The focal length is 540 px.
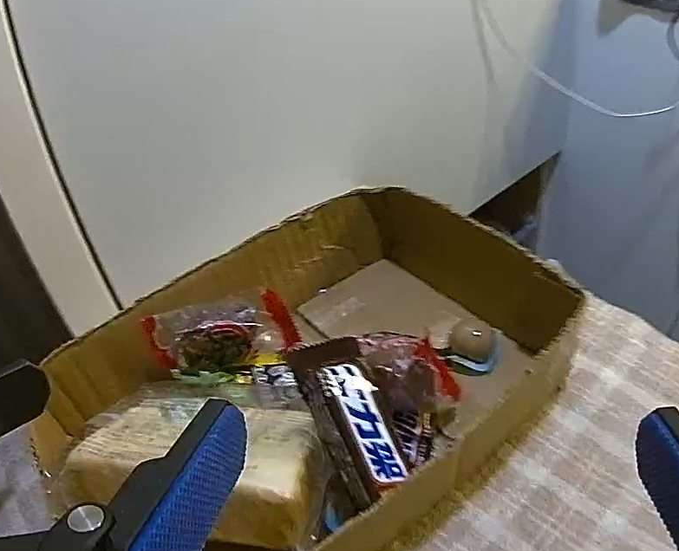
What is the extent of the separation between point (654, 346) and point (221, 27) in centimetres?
34.8

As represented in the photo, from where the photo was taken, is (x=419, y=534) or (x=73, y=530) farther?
(x=419, y=534)

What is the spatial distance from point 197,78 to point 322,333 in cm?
18.8

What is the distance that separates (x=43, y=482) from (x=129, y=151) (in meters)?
0.21

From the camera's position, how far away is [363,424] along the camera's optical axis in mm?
206

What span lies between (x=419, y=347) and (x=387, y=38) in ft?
0.99

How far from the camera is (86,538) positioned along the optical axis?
2.80 inches

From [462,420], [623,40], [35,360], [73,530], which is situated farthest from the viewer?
[623,40]

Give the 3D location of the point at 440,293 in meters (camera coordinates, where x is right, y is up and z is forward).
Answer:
(0.066, -0.012, 0.343)

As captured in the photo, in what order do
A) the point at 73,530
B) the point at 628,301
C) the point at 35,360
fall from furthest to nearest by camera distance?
the point at 628,301 → the point at 35,360 → the point at 73,530

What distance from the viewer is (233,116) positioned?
0.37 metres

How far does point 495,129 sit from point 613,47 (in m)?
0.20

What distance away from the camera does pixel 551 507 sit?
0.22 meters

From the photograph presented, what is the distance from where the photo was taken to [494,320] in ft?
1.02

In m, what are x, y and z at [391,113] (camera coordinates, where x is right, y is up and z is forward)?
(0.045, 0.148, 0.474)

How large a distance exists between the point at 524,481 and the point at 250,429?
134 millimetres

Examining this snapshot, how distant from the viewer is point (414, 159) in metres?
0.52

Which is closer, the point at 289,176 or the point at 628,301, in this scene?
the point at 289,176

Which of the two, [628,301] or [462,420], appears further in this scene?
[628,301]

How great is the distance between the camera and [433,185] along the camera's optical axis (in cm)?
56.4

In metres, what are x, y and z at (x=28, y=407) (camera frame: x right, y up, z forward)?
(-0.100, -0.041, 0.144)

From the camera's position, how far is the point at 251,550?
22.6 cm

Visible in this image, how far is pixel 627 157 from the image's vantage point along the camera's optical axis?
0.64 metres
